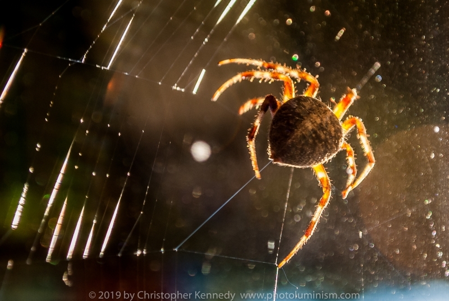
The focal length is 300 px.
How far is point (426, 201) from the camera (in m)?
0.05
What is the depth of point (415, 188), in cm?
5.0
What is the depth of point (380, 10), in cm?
5.7
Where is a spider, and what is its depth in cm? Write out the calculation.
Location: (303, 131)
Edges: (256, 60), (345, 196)
Size in pixels = sqrt((345 - 256)^2 + (196 - 60)^2) = 163 px
Real size ≈ 2.5 cm
Distance from the camera = focal length * real size / size in pixels = 300 * 2.5 / 163 = 4.6 cm
